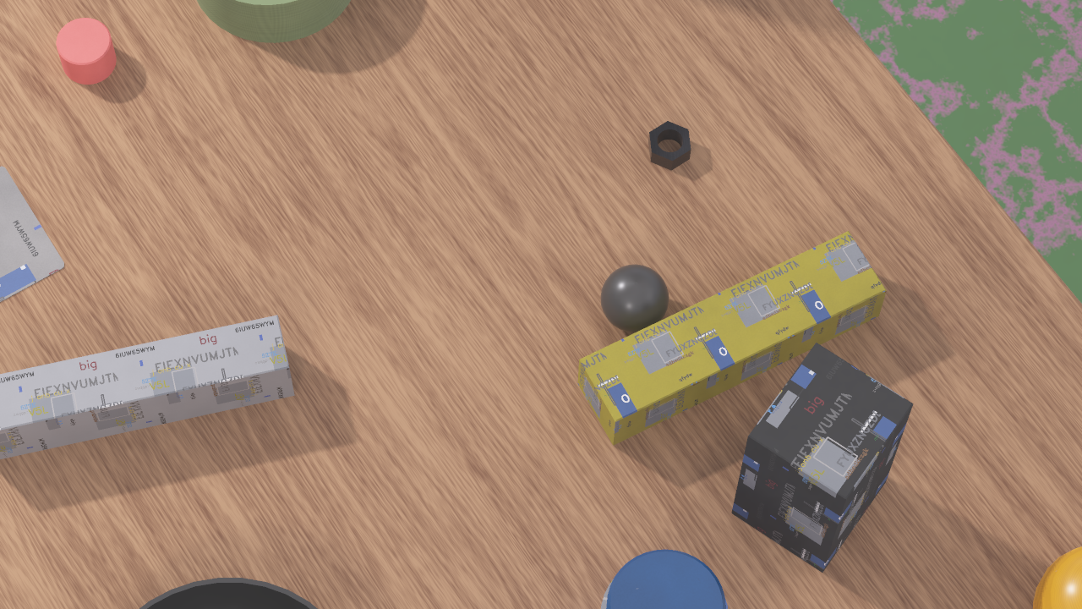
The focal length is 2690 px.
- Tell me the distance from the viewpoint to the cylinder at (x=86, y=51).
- Roughly 1.75 meters
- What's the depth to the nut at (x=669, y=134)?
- Roughly 1.75 meters
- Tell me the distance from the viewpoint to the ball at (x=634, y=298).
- Roughly 1.66 meters
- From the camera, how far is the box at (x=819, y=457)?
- Roughly 1.53 meters
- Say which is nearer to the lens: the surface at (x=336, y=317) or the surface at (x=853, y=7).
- The surface at (x=336, y=317)
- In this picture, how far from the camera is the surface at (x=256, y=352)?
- Roughly 1.64 meters
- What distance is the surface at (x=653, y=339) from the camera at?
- Roughly 1.65 meters
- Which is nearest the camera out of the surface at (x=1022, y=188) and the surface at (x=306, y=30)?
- The surface at (x=306, y=30)
